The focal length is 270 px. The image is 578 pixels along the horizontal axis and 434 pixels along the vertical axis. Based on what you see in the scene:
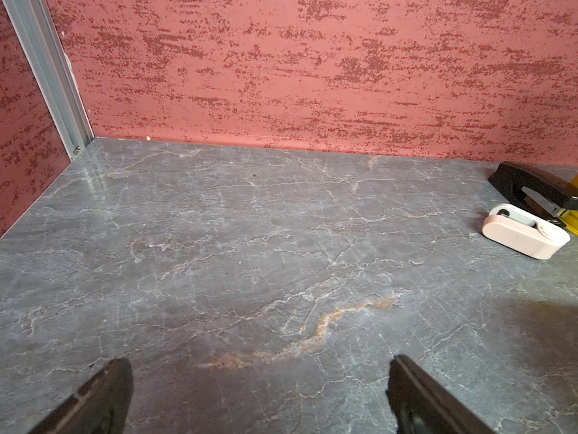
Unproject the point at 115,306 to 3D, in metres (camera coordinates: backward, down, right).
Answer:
(-0.201, 0.068, -0.142)

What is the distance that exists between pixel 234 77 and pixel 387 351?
1.196 ft

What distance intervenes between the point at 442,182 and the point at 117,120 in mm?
501

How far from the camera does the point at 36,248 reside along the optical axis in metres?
0.227

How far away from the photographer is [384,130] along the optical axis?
45.4cm

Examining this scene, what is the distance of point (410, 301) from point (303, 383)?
12.3cm

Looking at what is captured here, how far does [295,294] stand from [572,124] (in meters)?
0.540

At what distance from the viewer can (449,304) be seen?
0.841 feet

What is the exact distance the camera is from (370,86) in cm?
40.8

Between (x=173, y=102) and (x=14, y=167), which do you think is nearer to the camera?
(x=14, y=167)

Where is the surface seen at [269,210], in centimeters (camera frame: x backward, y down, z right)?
(-31.3, -0.7, -2.5)

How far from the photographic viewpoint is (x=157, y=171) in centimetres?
33.7

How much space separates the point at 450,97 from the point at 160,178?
1.428 feet

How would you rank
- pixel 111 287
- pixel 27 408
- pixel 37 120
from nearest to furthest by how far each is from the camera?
pixel 27 408 < pixel 111 287 < pixel 37 120

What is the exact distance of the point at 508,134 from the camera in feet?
1.578

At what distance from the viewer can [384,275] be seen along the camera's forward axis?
26.9 centimetres

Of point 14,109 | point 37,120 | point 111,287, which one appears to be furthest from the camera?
point 37,120

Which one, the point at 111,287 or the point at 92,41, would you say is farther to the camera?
the point at 92,41

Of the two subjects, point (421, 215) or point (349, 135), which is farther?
point (349, 135)

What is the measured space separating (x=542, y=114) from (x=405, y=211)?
1.014ft

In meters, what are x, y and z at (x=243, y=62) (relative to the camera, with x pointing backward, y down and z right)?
(-0.370, -0.203, -0.066)

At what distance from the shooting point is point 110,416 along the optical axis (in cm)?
7.7

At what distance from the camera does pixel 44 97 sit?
13.22 inches
